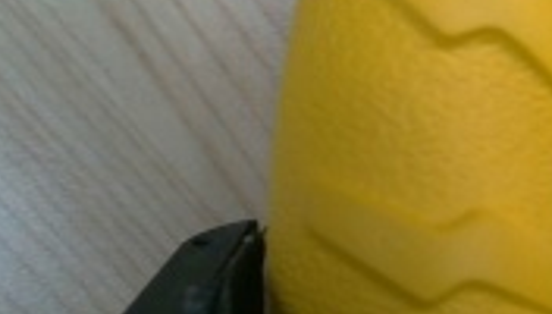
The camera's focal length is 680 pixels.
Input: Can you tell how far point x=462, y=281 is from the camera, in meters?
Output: around 0.065 meters
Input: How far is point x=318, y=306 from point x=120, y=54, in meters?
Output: around 0.061 meters
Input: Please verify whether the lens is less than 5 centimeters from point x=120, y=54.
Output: no
